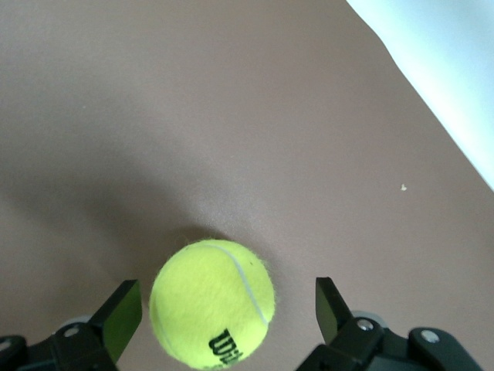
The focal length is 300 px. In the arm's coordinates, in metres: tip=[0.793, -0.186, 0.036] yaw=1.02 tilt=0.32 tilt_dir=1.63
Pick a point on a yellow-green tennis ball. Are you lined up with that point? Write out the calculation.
Yellow-green tennis ball: pixel (212, 302)
Spot straight below the gripper: (229, 295)
Error right in the picture: about -0.013 m
Error up in the picture: about 0.006 m, ignoring height (the point only appears below the landing spot because of the viewpoint)
Picture right, in the arm's axes = (cos(yaw), sin(yaw)) = (cos(1.02), sin(1.02)) = (0.523, 0.852)
Picture up, in the arm's axes = (-sin(yaw), cos(yaw)) = (-0.852, 0.523)
Move = error right * picture right + error up * picture up = -0.013 * (0.523, 0.852) + 0.006 * (-0.852, 0.523) = (-0.012, -0.008) m
New position = tip + move = (0.793, -0.186) + (-0.012, -0.008) = (0.781, -0.194) m
Length of the move = sqrt((-0.012)^2 + (-0.008)^2) = 0.014 m
Lined up (within 0.02 m)? 0.014 < 0.02, so yes
